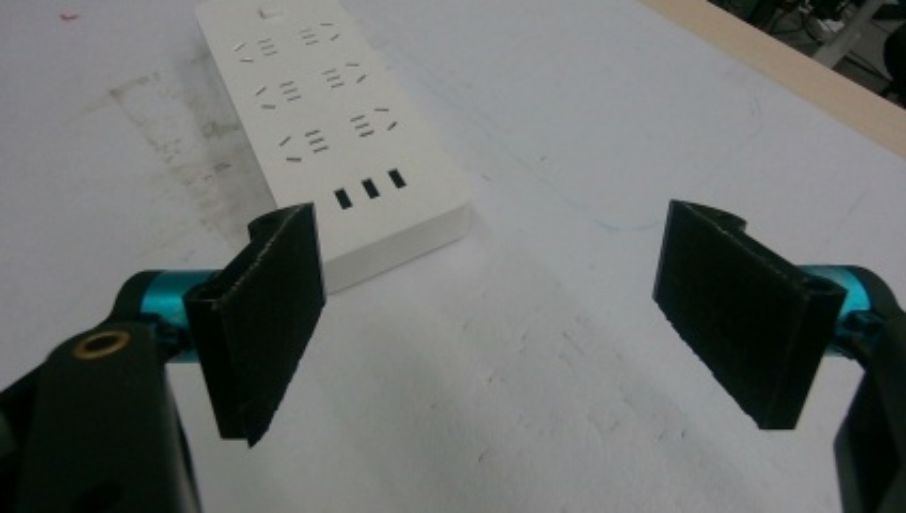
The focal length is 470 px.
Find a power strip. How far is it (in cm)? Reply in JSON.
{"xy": [351, 154], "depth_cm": 23.3}
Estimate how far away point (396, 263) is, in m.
0.229
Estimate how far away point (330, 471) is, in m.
0.185
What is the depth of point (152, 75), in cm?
29.6
